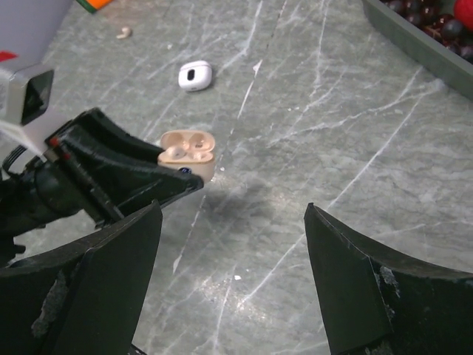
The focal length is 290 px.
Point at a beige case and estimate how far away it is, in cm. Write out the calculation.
Location: (188, 148)
Opposite edges: (162, 152), (214, 158)
Span in pixels = √((214 - 162)² + (158 - 152)²) = 52 px
Actual span ≈ 5.0 cm
Depth = focal length × actual span / span in pixels = 290 × 5.0 / 52 = 27.9 cm
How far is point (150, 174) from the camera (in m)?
0.26
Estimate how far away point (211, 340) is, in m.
0.34
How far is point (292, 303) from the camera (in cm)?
32.3
